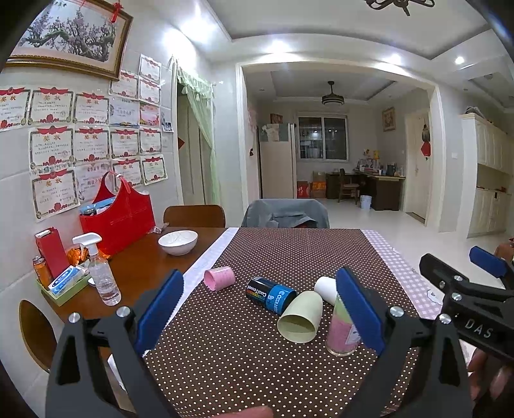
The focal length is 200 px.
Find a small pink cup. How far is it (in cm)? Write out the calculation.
Location: (220, 278)
Edges: (216, 267), (222, 289)
Apparent size = √((222 - 216)² + (289 - 267)²) = 23 px
Actual size ≈ 5.5 cm
Distance from the camera = focal length × actual size / apparent size = 200 × 5.5 / 23 = 47.8 cm
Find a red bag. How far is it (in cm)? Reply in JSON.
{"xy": [117, 219], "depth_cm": 69.8}
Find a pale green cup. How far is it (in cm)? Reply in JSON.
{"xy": [301, 318], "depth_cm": 32.9}
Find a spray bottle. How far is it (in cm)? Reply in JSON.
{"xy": [102, 274], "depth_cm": 37.0}
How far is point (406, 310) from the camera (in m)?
0.307
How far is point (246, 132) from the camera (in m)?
2.495
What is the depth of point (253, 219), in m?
1.071
